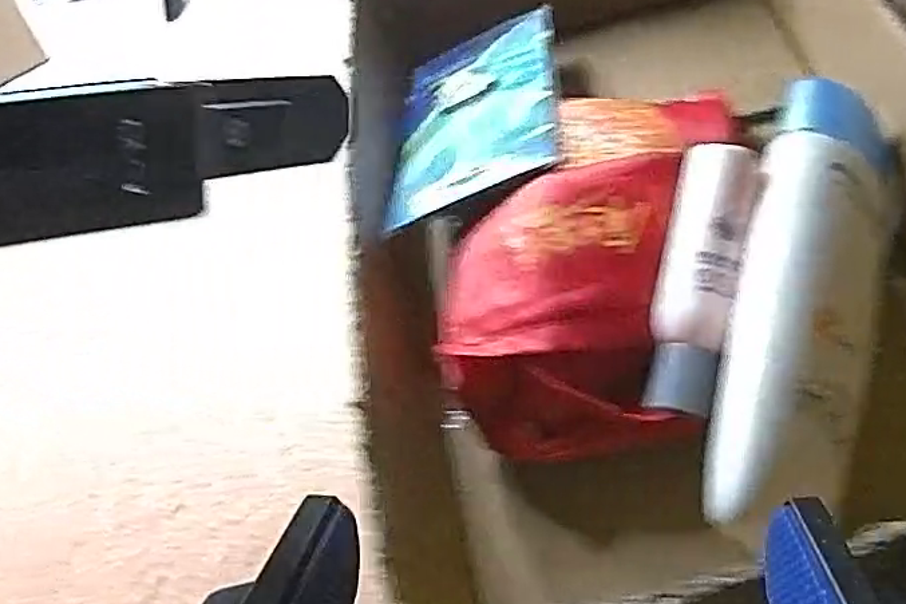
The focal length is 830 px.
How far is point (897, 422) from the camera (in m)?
0.23
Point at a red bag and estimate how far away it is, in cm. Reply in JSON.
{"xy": [554, 283], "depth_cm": 22.2}
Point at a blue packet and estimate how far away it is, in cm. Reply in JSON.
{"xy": [479, 118], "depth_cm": 27.8}
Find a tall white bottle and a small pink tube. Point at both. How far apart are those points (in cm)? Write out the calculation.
Tall white bottle: pixel (802, 293), depth ≈ 19.3 cm
Small pink tube: pixel (707, 240), depth ≈ 21.3 cm
Difference in the image plane ≈ 2.4 cm
Depth difference = 21.3 - 19.3 = 2.0 cm
Straight-line distance = sqrt(difference in the image plane^2 + depth difference^2) = sqrt(2.4^2 + 2.0^2) = 3.1 cm
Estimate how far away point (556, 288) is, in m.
0.22
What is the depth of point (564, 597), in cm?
22.4
